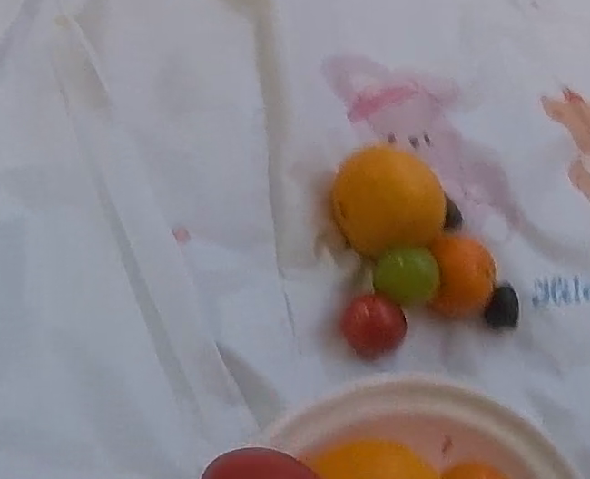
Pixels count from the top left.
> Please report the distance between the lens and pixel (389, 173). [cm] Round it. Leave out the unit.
27
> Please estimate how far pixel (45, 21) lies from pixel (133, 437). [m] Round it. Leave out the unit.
0.27
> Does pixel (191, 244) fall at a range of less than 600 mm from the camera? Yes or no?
Yes.
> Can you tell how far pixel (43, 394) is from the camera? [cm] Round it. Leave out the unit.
20
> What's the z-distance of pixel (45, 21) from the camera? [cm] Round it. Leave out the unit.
32
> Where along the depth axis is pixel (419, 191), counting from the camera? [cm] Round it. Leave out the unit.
27
